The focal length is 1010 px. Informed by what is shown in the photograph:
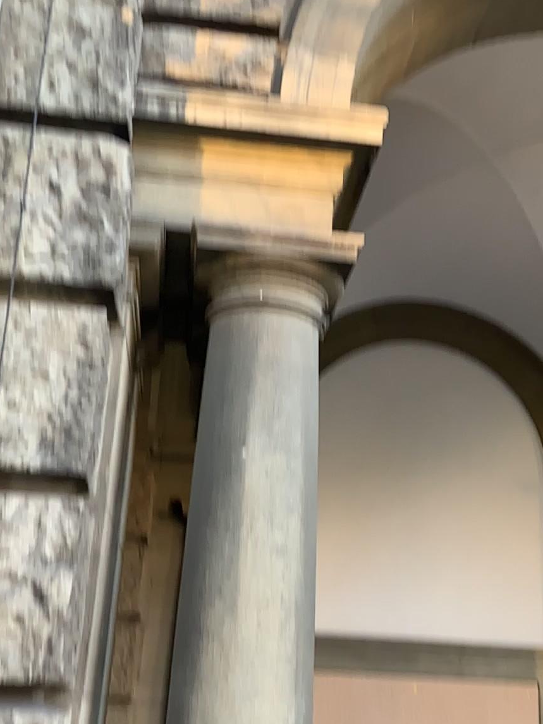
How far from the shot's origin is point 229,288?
119 inches

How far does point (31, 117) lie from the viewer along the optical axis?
281 centimetres

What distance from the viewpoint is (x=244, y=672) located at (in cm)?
265

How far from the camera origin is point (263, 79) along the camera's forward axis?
125 inches

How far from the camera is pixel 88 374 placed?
2.72 meters

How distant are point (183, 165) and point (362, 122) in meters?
0.57

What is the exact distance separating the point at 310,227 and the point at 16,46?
0.98 metres

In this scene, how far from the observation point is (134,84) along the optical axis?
9.68ft

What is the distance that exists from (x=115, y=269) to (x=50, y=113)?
1.57 ft

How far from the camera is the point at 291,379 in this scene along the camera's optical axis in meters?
2.94

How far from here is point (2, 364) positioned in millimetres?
2589

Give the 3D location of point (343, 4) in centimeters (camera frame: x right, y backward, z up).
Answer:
(24, -335, 117)

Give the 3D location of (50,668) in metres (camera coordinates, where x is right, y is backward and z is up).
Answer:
(-0.53, -2.40, -0.73)

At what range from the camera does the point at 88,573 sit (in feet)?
8.37

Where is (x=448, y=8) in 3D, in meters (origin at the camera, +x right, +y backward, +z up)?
(0.73, -4.22, 1.46)
